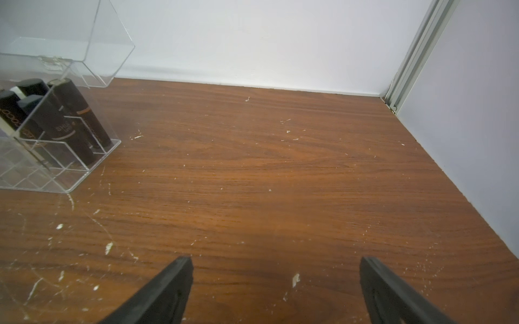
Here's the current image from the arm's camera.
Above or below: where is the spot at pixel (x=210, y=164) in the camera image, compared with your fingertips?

Above.

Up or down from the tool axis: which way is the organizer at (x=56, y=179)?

Down.

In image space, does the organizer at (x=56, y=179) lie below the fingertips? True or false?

False.

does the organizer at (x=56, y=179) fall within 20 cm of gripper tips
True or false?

False.

